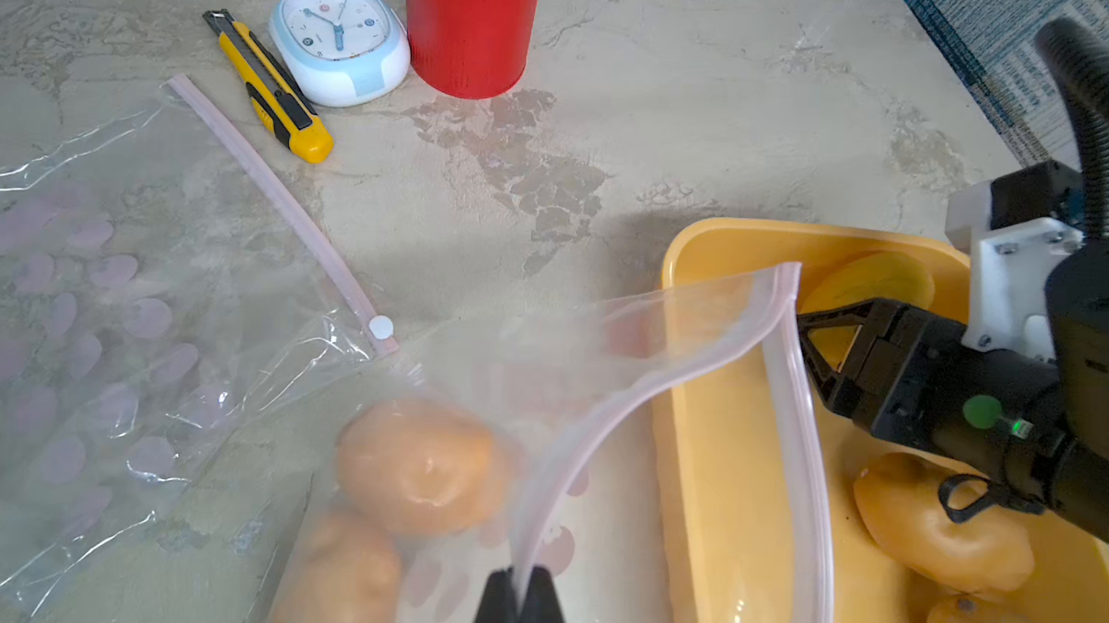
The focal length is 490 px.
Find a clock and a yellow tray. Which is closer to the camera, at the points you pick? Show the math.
Clock: pixel (335, 33), depth ≈ 38.5 cm
Yellow tray: pixel (738, 477), depth ≈ 32.8 cm
Depths: 32.8 < 38.5
Answer: yellow tray
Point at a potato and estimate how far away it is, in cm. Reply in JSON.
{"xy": [975, 557], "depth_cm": 26.9}
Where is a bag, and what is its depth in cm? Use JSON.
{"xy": [117, 296], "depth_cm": 31.5}
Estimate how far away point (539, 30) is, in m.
0.47
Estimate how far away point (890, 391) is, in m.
0.25
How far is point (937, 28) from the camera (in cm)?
61.6
